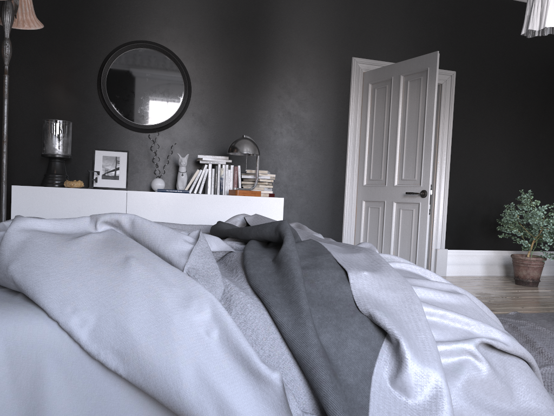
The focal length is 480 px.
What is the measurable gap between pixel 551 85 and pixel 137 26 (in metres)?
5.26

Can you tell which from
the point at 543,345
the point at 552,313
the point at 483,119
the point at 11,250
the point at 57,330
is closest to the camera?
the point at 57,330

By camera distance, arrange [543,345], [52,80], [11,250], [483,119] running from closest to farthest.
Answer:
[11,250] → [543,345] → [52,80] → [483,119]

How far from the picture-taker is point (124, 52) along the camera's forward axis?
4.80 metres

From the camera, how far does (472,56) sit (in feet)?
19.6

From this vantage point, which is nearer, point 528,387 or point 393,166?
point 528,387

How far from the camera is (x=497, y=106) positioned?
612 cm

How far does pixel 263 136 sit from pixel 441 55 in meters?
2.48

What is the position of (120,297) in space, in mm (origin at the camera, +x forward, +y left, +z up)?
(1272, 415, -212)

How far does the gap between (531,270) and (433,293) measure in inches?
180

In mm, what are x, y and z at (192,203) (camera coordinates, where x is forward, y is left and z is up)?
(4460, 787, 127)

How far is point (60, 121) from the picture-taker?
444 centimetres

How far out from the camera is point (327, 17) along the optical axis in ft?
17.8

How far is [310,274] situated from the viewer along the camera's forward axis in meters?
1.48

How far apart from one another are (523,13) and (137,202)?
5.38 metres

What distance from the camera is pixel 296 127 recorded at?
538cm

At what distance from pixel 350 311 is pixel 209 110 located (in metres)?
4.09

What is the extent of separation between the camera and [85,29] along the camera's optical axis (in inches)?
186

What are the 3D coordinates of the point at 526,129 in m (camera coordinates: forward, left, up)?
(6.27, -3.26, 1.15)

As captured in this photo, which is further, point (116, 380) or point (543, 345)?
point (543, 345)

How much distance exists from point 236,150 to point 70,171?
5.56ft

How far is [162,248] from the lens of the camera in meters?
1.50

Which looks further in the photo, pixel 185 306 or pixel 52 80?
pixel 52 80
